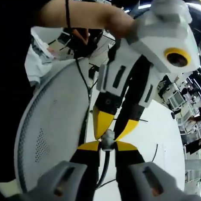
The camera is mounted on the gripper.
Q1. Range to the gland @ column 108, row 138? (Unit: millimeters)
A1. 111 millimeters

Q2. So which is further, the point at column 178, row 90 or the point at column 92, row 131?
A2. The point at column 178, row 90

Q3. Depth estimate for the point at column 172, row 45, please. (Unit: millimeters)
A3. 45 millimeters

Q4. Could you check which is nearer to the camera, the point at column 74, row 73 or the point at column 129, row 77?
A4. The point at column 129, row 77

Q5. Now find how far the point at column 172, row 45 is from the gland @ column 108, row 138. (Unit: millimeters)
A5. 124 millimeters

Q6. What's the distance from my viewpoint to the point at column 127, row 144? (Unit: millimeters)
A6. 95 millimeters

